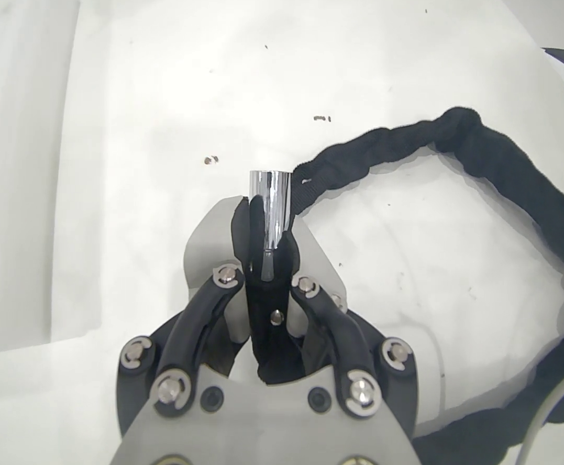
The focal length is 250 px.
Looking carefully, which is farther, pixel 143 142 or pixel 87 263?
pixel 143 142

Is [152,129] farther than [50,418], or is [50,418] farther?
[152,129]

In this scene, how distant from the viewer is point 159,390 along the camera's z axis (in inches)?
2.30

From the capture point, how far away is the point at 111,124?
0.167 metres

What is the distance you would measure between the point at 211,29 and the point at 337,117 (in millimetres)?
130

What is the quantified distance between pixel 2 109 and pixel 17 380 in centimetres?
15.8

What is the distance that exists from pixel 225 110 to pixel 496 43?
22.9 centimetres

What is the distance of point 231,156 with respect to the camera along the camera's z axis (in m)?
0.162

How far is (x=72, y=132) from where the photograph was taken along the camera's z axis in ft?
0.542

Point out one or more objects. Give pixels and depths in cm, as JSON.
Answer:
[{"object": "sleeve", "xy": [498, 150], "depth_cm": 14.1}]

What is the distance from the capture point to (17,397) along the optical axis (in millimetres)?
123

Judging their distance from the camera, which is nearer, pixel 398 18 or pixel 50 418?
pixel 50 418

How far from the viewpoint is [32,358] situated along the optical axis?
0.129 m

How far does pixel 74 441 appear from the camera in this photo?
12.0 centimetres

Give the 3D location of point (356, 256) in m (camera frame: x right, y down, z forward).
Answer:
(0.043, 0.014, 0.146)

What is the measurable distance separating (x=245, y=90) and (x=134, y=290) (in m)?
0.154

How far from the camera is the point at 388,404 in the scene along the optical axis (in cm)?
6.4

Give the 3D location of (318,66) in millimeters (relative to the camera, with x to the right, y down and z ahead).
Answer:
(27, -125, 181)
